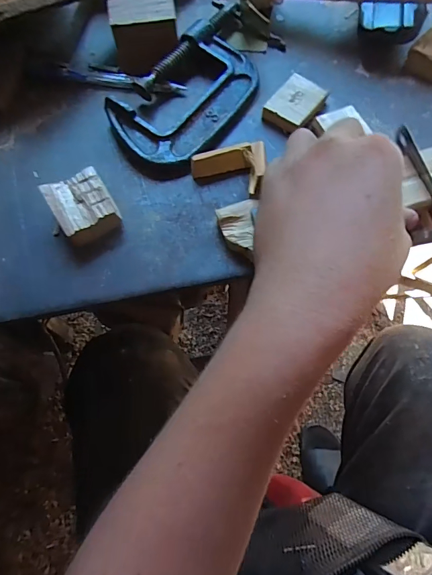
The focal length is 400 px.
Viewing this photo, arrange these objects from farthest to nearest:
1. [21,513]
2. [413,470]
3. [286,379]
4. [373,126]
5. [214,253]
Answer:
1. [21,513]
2. [413,470]
3. [373,126]
4. [214,253]
5. [286,379]

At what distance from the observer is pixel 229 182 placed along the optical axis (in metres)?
0.29

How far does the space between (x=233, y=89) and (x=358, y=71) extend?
11.1 centimetres

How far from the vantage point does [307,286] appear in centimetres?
18.2

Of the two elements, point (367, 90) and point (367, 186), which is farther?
point (367, 90)

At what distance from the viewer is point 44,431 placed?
2.919 ft

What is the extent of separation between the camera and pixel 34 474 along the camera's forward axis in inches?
34.20

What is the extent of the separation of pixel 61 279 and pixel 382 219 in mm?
205

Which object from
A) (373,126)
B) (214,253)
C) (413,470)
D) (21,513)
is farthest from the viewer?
(21,513)

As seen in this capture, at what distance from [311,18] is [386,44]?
74 mm

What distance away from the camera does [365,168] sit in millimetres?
194

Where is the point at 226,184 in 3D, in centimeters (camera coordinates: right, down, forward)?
(0.8, -7.7, 29.5)

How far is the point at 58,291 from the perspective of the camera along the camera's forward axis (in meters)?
0.27

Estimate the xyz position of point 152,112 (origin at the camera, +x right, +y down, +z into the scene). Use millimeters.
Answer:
(-52, -143, 323)

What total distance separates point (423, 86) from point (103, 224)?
28.3 cm

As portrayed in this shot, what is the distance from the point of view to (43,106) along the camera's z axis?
325 mm

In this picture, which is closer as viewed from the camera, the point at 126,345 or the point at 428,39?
the point at 428,39

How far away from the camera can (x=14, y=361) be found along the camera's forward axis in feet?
2.94

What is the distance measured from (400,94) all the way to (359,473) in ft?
1.28

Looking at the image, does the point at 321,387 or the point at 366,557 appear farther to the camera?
the point at 321,387

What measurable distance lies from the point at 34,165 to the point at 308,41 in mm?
258

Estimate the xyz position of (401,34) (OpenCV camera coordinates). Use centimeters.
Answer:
(15.9, -21.7, 33.9)

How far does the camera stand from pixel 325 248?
0.18 m
